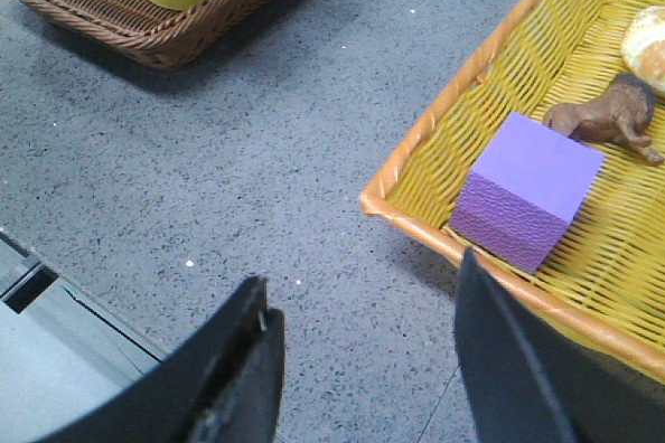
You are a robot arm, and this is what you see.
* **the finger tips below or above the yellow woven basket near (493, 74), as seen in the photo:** Below.
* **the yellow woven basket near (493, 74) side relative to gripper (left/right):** Right.
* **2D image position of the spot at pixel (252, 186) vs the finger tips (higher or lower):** Higher.
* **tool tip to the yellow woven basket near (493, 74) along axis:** 30.2 cm.
